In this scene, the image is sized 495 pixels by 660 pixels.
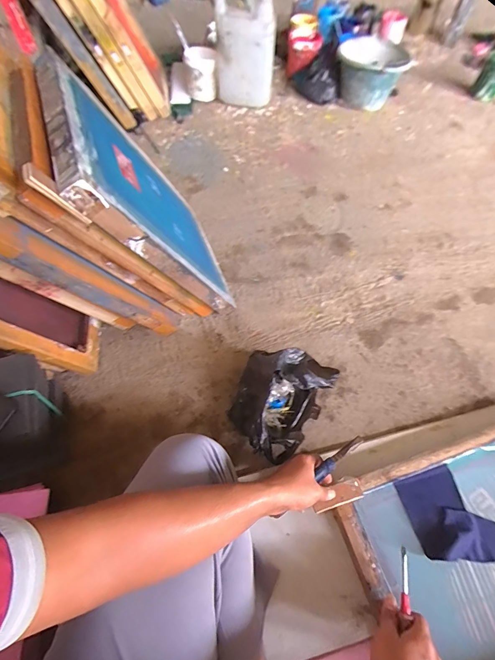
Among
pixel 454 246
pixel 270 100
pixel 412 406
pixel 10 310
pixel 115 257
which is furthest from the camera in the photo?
pixel 270 100

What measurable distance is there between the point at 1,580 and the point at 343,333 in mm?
698

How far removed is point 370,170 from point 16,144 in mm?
950

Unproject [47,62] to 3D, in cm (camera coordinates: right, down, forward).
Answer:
(-31.4, -42.0, 52.0)

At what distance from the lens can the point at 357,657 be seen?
0.492m

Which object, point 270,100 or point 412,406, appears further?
point 270,100

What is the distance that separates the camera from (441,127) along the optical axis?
1156 millimetres

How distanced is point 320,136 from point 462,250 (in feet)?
1.960

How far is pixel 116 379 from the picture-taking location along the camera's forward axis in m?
0.711

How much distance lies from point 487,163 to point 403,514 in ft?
3.699

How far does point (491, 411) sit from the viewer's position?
0.669 m

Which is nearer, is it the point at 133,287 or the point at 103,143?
the point at 103,143

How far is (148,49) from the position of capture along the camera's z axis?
4.010ft

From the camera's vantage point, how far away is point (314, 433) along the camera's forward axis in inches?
26.26

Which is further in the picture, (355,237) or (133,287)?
(355,237)

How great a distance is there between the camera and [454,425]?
664mm

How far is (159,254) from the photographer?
55.1cm

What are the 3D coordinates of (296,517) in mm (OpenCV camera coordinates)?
(87, 330, 583)

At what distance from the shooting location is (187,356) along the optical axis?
2.459 feet

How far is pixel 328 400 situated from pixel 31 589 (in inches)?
22.18

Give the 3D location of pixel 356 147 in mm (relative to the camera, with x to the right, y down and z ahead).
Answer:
(361, -607, 1097)

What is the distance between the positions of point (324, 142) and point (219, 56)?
16.86 inches

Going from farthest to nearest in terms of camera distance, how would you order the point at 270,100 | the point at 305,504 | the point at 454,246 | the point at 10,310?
the point at 270,100, the point at 454,246, the point at 10,310, the point at 305,504
